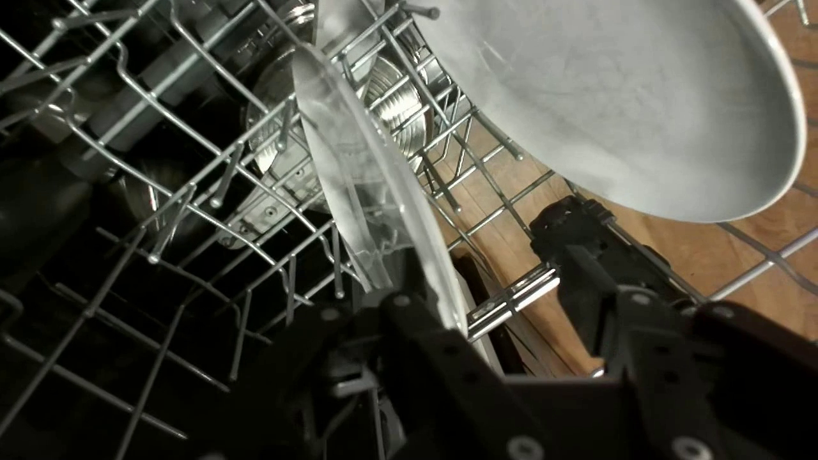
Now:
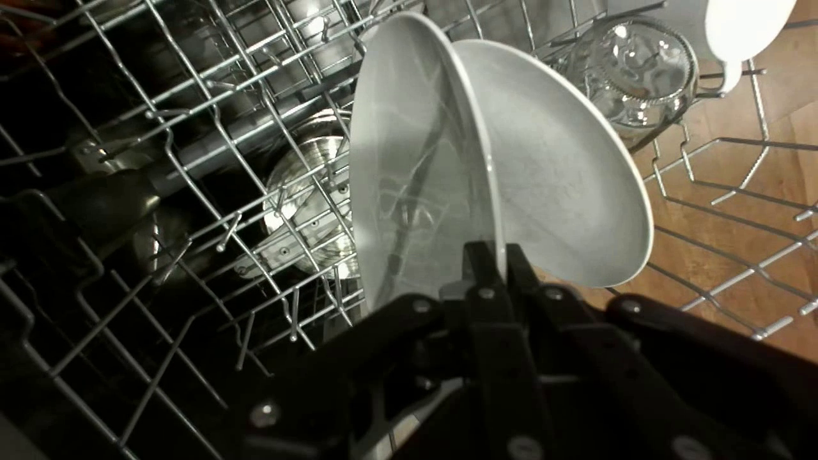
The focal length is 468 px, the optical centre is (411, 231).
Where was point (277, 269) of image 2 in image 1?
[267, 233]
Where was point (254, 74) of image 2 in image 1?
out of view
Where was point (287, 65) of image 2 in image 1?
out of view
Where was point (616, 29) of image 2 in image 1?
out of view
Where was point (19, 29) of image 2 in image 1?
out of view
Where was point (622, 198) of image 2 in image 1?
[742, 105]
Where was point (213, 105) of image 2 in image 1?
[117, 43]
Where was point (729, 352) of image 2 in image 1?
on the gripper
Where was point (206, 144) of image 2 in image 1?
[120, 102]
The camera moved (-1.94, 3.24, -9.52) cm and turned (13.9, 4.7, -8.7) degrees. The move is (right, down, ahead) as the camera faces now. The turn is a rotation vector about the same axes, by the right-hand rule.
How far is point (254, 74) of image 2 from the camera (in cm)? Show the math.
In image 1: out of view, so can't triangulate
Depth by eye: about 36.5 cm
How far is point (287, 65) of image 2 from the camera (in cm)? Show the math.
In image 1: out of view, so can't triangulate
Depth by eye: about 36.7 cm
